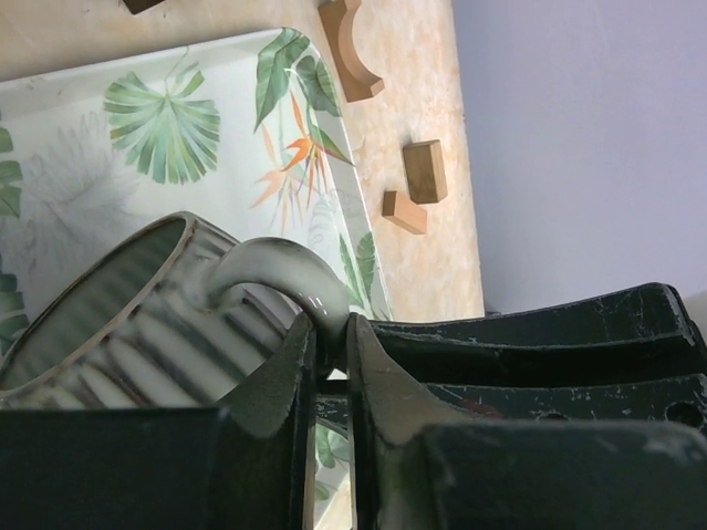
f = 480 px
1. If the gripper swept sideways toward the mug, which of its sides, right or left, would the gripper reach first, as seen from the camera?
Right
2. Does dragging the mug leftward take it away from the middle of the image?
Yes
